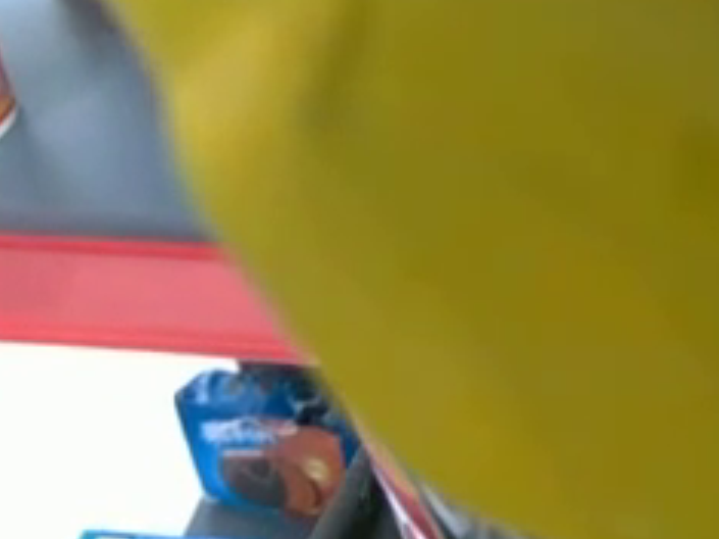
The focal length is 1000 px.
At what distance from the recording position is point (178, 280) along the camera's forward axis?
0.360 m

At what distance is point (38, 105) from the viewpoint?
0.436m

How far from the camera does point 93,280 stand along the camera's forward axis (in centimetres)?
37.1

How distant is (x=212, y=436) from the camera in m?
0.723
